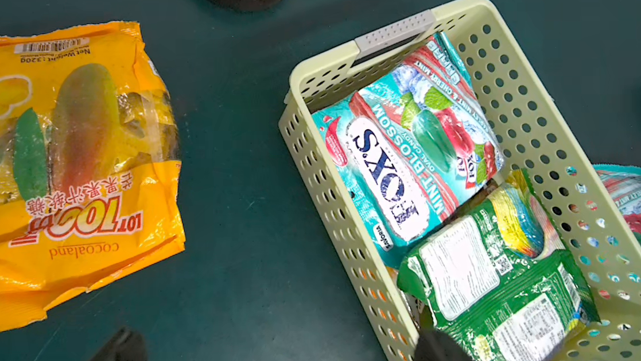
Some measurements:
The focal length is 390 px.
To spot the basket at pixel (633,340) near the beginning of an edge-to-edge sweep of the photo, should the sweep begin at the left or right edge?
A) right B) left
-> A
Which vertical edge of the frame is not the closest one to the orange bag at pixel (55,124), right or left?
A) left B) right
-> B
